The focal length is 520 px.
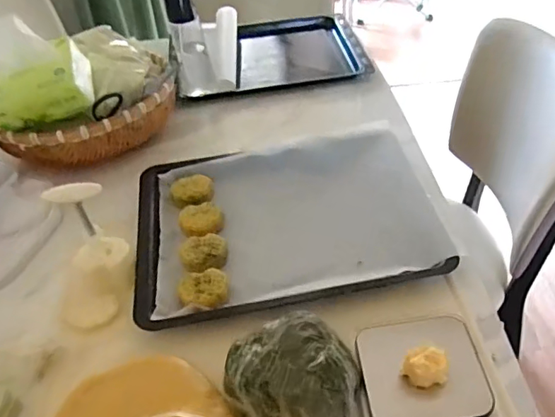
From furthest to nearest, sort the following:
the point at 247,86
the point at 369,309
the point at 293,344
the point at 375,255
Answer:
the point at 247,86
the point at 375,255
the point at 369,309
the point at 293,344

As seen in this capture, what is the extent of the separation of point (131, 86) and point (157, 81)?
0.135ft

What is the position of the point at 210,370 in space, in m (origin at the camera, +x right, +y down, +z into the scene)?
(-0.075, 0.182, 0.577)

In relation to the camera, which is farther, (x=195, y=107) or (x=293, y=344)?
(x=195, y=107)

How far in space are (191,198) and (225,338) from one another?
239 millimetres

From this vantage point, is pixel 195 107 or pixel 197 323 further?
pixel 195 107

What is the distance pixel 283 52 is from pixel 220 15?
17.1 centimetres

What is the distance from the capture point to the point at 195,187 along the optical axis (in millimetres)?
778

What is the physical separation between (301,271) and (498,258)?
1.730 feet

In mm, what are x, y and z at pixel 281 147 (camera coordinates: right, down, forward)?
(9, -95, 835)

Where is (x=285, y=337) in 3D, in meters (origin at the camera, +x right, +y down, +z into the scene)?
(0.009, 0.127, 0.499)

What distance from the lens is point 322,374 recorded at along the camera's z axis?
464 mm

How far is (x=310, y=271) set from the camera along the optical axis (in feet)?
2.21

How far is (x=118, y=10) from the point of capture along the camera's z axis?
1.81 m

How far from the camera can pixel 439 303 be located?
57.9 centimetres

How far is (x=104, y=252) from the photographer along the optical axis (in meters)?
0.65

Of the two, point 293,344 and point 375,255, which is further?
point 375,255

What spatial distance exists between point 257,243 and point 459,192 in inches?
28.58

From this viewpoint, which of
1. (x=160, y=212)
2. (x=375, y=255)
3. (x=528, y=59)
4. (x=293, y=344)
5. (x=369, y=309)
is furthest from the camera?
(x=528, y=59)

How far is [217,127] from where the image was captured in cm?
98.4

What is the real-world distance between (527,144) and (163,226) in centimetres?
66.8

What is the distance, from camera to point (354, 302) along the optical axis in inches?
23.27

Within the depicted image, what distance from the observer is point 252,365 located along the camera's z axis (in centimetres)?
49.4
